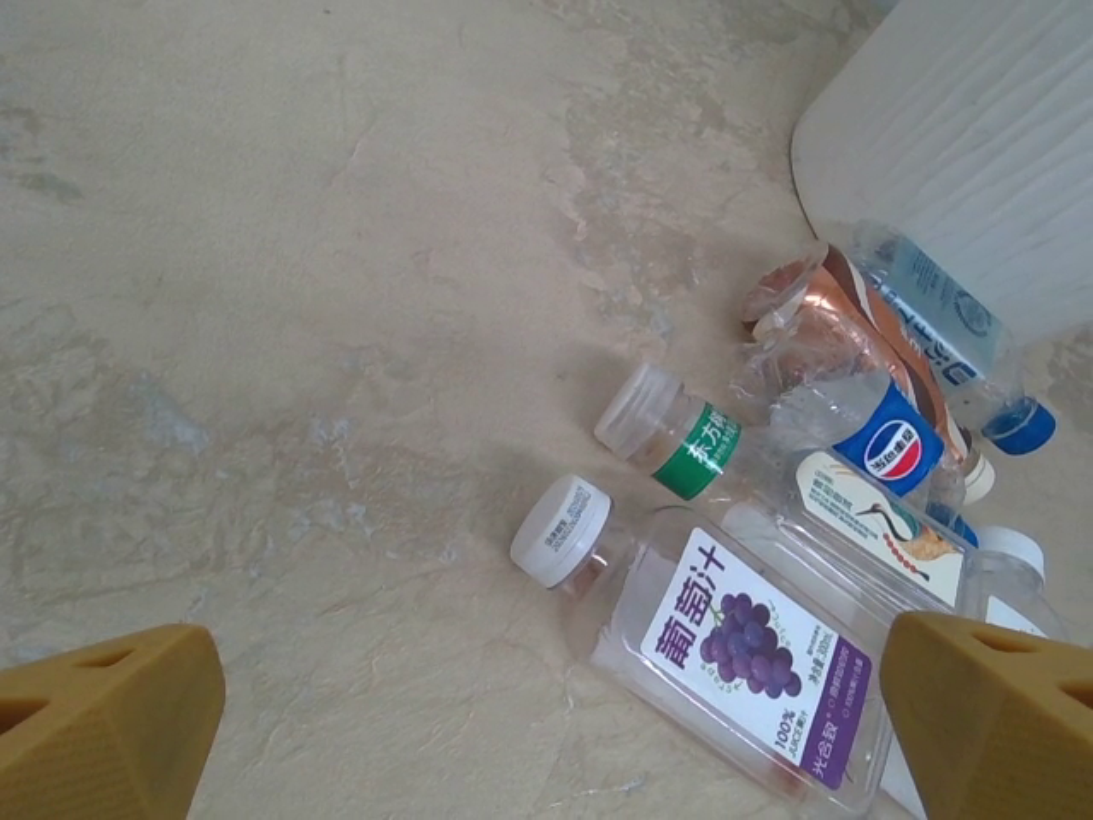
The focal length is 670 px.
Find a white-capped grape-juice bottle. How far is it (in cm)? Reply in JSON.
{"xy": [680, 614], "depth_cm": 23.1}
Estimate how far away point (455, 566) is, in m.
0.249
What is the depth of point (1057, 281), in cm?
35.1
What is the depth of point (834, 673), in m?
0.248
